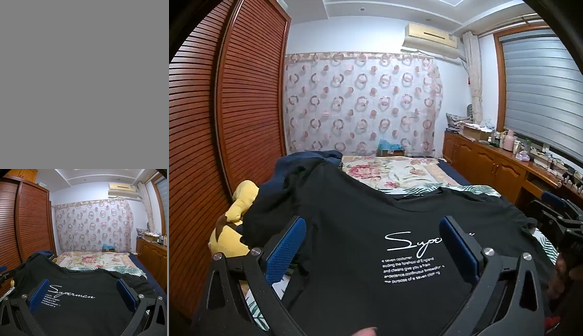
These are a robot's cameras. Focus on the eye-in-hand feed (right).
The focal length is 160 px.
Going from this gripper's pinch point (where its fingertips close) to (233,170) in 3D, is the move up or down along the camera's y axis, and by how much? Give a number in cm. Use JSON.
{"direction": "up", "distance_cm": 5.4}

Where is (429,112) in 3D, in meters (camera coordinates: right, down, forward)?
(0.825, -0.891, 2.088)

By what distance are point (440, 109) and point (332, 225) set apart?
238.3cm

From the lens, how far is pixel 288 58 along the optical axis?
155.3cm

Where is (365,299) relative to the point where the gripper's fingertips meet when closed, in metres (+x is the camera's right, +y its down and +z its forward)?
(-0.008, 0.133, 0.035)

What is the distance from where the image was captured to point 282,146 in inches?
45.62

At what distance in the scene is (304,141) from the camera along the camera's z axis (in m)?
2.072

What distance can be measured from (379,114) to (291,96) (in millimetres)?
1258

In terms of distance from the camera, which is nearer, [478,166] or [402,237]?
[402,237]

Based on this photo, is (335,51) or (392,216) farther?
(335,51)

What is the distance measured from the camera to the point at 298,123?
6.442ft

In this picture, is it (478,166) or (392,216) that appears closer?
(392,216)

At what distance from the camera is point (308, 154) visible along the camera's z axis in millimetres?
368

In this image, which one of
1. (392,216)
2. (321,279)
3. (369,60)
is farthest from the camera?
(369,60)

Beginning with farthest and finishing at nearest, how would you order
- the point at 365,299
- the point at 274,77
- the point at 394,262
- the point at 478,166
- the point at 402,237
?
the point at 478,166 > the point at 274,77 > the point at 402,237 > the point at 394,262 > the point at 365,299

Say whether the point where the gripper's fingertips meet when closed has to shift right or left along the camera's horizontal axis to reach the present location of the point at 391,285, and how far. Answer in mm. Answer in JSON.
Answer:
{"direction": "right", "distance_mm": 29}

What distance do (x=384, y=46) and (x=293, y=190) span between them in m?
2.292

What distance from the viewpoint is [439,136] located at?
2.251 meters

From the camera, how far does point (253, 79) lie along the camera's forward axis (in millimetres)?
619

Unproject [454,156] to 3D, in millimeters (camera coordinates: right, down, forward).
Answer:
(1166, -248, 2037)

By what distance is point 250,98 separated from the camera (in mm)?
638

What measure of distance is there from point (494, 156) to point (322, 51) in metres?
2.454

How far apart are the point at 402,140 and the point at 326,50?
1689 mm

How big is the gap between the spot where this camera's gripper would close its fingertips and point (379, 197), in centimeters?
26.1

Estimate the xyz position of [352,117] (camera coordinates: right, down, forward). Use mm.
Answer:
(-255, -763, 2038)

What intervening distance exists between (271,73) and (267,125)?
396 mm

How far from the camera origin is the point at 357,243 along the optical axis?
261 millimetres
